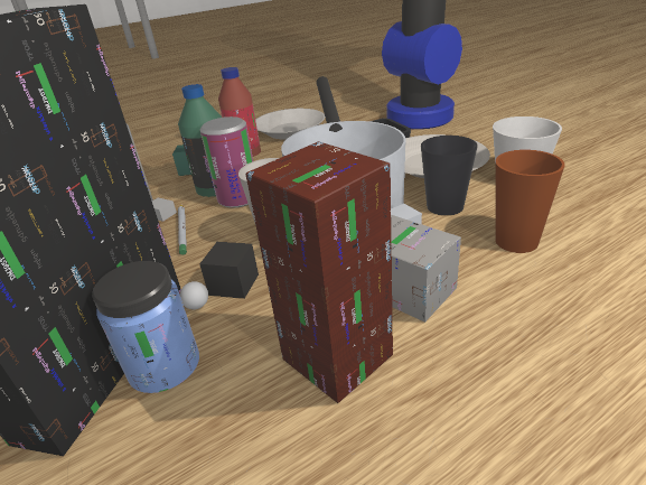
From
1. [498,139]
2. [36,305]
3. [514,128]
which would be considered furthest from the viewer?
[514,128]

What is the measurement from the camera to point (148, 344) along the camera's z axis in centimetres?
38.0

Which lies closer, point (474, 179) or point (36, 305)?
point (36, 305)

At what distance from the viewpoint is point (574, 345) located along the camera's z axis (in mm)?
417

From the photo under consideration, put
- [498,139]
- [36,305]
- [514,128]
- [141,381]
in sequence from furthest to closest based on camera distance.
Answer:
[514,128] → [498,139] → [141,381] → [36,305]

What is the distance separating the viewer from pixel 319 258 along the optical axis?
30.8 cm

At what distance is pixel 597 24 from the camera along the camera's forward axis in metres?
1.61

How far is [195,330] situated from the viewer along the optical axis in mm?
481

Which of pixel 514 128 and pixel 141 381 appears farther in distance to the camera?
pixel 514 128

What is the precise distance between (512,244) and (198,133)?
46.1 cm

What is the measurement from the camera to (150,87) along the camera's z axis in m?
1.41

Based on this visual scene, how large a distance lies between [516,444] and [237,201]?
1.606 ft

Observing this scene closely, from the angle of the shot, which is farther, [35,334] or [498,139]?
[498,139]

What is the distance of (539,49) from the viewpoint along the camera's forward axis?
1.37 metres

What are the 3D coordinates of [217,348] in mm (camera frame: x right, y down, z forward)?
(-104, 105, 456)

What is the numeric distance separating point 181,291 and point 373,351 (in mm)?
222

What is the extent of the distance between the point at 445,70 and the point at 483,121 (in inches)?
5.14

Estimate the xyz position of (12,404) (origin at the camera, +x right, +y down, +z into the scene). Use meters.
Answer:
(-0.228, 0.119, 0.342)

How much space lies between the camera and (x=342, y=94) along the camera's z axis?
1.16 m

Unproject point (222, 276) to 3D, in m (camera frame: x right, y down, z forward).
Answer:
(-0.110, 0.037, 0.506)

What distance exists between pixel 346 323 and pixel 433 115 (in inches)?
25.48

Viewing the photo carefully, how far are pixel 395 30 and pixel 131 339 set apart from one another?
2.478 ft

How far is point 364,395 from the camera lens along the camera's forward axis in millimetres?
393
